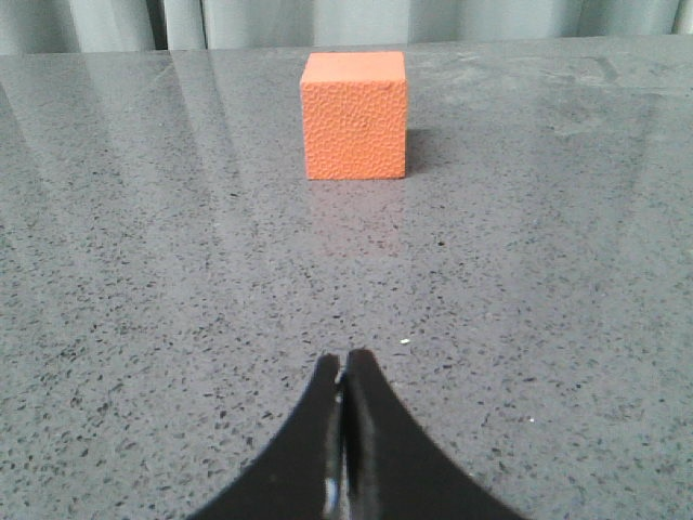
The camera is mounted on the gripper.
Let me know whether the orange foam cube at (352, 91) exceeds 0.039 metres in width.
Yes
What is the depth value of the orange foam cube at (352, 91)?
29.6 centimetres.
